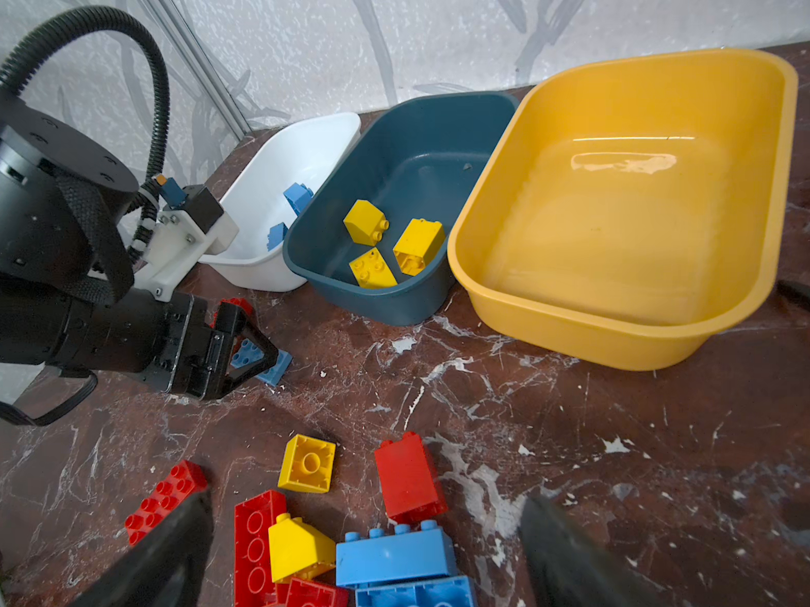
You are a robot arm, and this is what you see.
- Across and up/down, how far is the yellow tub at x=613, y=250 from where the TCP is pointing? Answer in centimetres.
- right: 20 cm; up: 1 cm
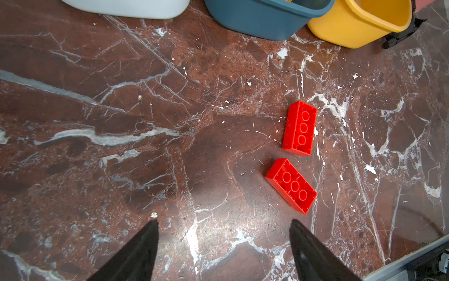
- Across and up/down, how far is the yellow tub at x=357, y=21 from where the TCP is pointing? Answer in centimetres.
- right: 19 cm; up: 13 cm
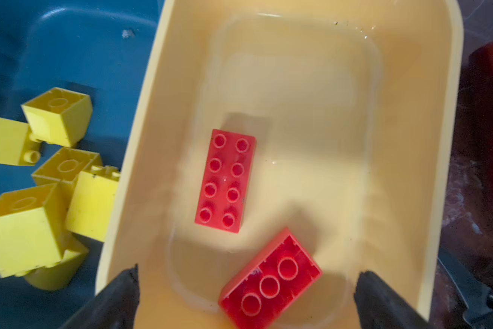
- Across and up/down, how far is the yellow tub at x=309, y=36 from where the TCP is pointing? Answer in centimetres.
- right: 5 cm; up: 6 cm
